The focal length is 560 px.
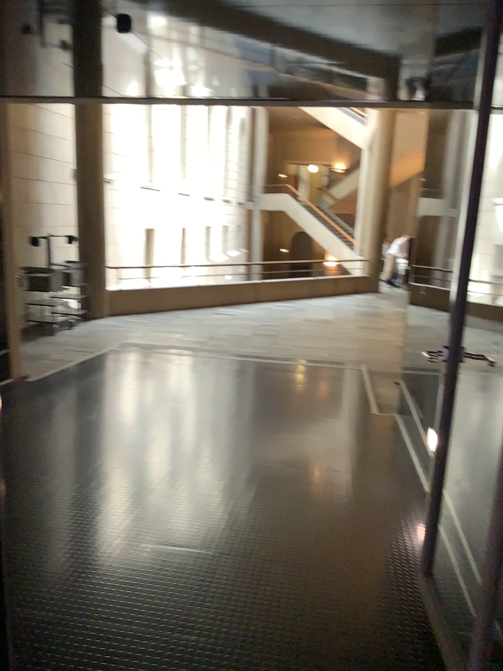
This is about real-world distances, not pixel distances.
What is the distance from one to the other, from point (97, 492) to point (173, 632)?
1.35 meters

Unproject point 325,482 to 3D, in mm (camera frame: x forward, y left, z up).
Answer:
(3598, -466, -959)

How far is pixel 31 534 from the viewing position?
282 centimetres

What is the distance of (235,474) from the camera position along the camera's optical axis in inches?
144

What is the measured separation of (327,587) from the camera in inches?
98.7

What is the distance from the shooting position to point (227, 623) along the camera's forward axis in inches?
88.2

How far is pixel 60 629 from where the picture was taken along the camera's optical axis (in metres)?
2.15

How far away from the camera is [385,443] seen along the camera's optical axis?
14.0ft

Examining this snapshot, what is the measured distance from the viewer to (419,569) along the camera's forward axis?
8.34 feet

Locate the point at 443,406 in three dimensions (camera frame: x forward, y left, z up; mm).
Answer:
(2256, -769, -294)

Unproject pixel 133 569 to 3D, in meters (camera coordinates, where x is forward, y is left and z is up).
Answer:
(2.58, 0.55, -1.09)

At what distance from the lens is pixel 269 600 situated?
2.40m

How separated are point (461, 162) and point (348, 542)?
2346mm

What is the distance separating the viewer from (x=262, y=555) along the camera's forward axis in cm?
274

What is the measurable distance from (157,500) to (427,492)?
5.29 feet

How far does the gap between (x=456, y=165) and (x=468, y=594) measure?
8.68ft
